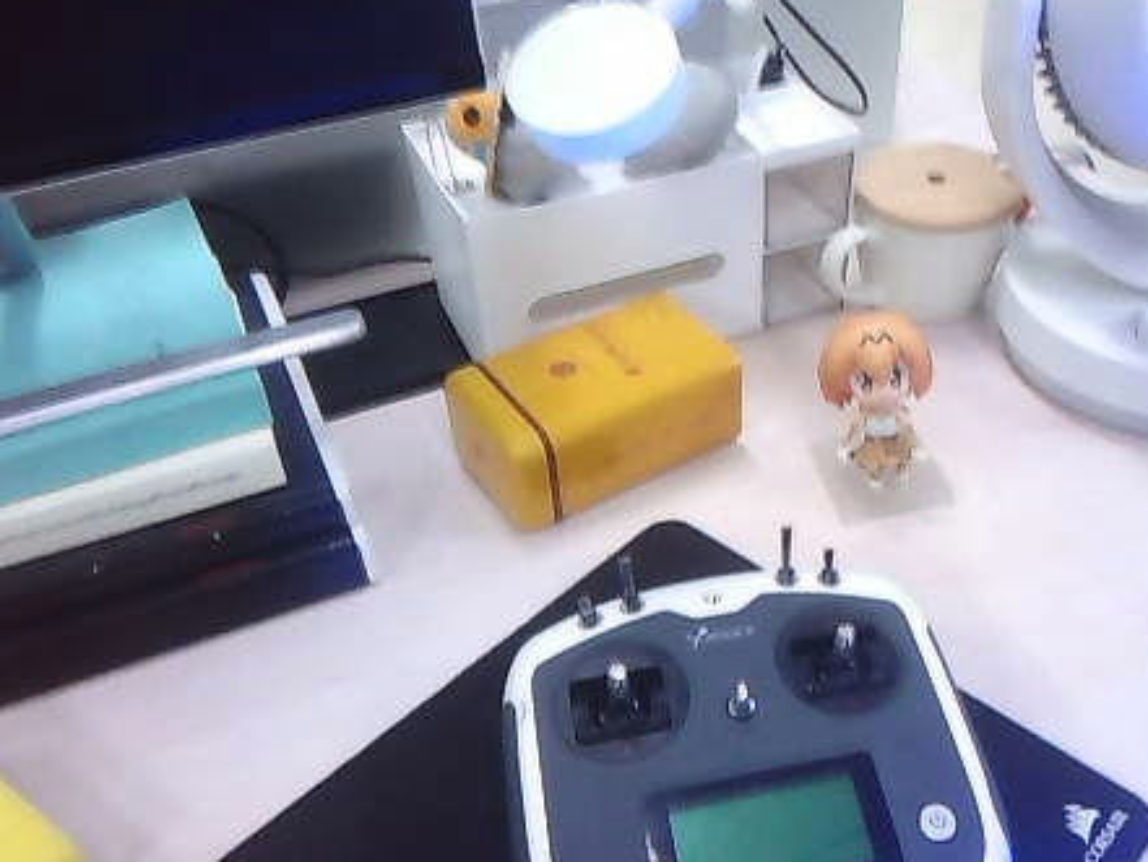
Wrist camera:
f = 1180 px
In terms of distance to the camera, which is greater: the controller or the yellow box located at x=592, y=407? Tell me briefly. Farther: the yellow box
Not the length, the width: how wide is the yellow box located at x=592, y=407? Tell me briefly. It measures about 9.1 cm.
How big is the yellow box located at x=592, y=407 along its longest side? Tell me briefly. Somewhere around 15.1 cm.
